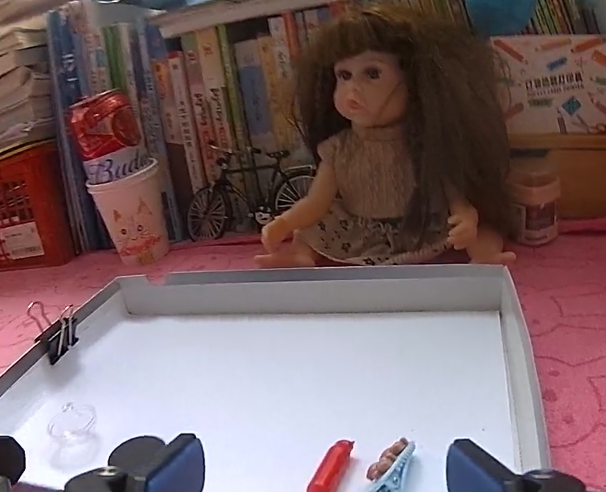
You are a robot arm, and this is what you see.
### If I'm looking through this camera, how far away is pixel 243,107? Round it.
~59 centimetres

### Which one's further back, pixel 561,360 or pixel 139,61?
Pixel 139,61

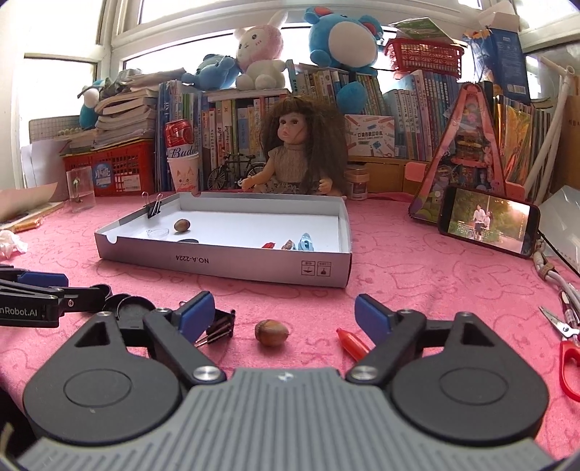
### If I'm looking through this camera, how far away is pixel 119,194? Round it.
~68 centimetres

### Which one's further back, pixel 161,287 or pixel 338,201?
Pixel 338,201

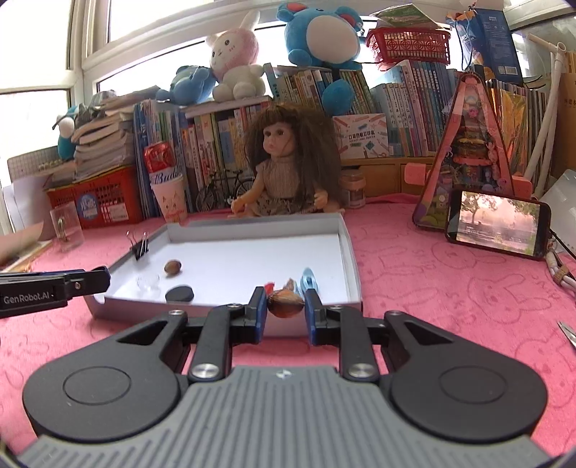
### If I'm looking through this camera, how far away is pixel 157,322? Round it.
~8 centimetres

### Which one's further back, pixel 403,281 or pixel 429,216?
Pixel 429,216

